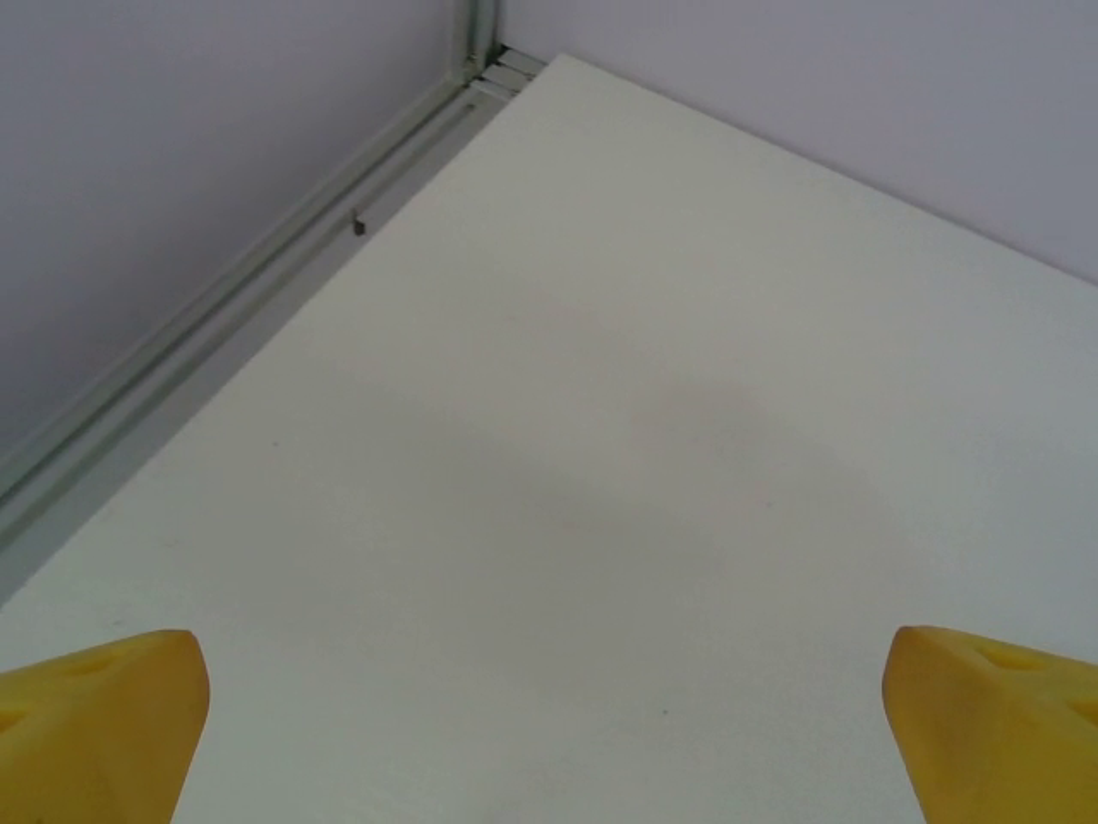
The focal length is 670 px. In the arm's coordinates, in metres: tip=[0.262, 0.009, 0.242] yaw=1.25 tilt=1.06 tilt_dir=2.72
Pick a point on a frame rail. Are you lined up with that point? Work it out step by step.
Frame rail: at (234, 306)
Going straight down, the gripper lands at: (461, 798)
Offset right in the picture ~ -0.162 m
Offset up in the picture ~ 0.270 m
Picture right, in the arm's axes = (cos(yaw), sin(yaw)) = (cos(1.25), sin(1.25)) = (0.315, 0.949)
Picture up, in the arm's axes = (-sin(yaw), cos(yaw)) = (-0.949, 0.315)
Move = offset right * picture right + offset up * picture up = -0.162 * (0.315, 0.949) + 0.270 * (-0.949, 0.315) = (-0.307, -0.069) m
Goal = tip + move = (0.262, 0.009) + (-0.307, -0.069) = (-0.045, -0.060) m
Length of the move = sqrt((-0.307)**2 + (-0.069)**2) = 0.315 m
Lined up (within 0.02 m)? 0.315 >= 0.02, so no
